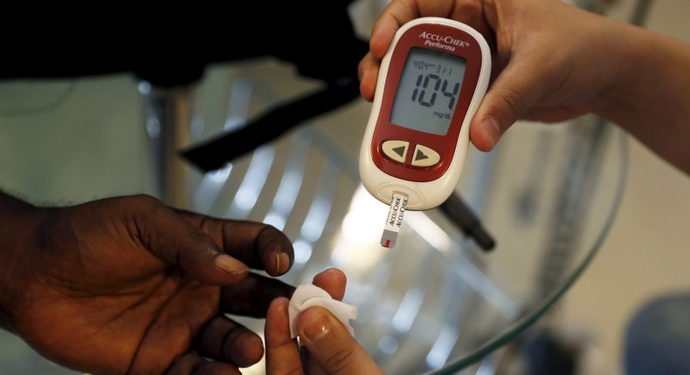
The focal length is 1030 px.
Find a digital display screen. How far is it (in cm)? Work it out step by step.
Position in the image: (428, 91)
Edge pixels: (414, 129), (442, 51)
Apparent span = √((442 − 414)² + (129 − 51)²) = 83 px
True span ≈ 4.0 cm
Distance from the camera = focal length × true span ÷ apparent span = 1030 × 4.0 ÷ 83 = 49.6 cm
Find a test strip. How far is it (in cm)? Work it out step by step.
Position in the image: (394, 219)
Edge pixels: (386, 247), (402, 193)
Apparent span = √((402 − 386)² + (247 − 193)²) = 56 px
True span ≈ 2.7 cm
Distance from the camera = focal length × true span ÷ apparent span = 1030 × 2.7 ÷ 56 = 49.7 cm
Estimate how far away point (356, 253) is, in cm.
61.8
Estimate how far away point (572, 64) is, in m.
0.551
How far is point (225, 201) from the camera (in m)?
0.617
